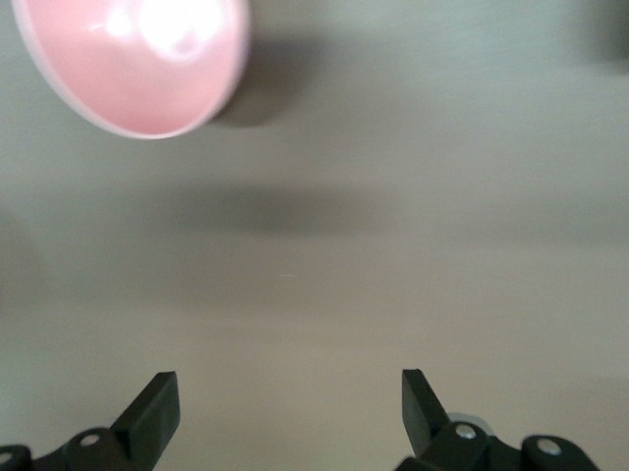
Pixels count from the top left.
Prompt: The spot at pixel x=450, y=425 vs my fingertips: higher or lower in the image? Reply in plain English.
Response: In the image, the spot at pixel x=450, y=425 appears lower than the fingertips.

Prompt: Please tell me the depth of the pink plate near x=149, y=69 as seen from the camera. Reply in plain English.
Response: 283 mm.

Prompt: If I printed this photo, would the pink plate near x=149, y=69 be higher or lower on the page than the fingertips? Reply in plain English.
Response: The pink plate near x=149, y=69 is higher in the photo.

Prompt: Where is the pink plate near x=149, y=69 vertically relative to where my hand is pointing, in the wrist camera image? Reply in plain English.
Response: Moving 171 mm up aligns it.

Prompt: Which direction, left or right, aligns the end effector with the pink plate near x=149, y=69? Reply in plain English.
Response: Going by the photo, left.

